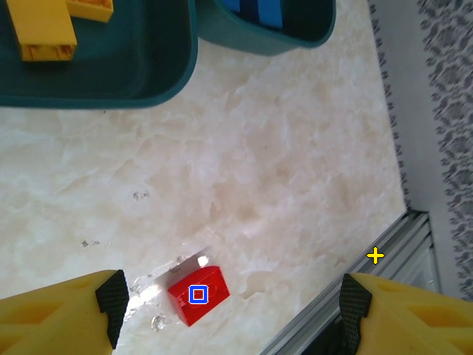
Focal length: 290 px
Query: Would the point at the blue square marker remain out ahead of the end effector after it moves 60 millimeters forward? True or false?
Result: true
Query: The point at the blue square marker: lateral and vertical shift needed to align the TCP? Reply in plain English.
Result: 31 millimeters left and 130 millimeters down to line up with the point at the blue square marker.
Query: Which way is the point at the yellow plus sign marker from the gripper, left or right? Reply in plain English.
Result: Right, that's it.
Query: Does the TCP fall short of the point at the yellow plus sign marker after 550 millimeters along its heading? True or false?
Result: false
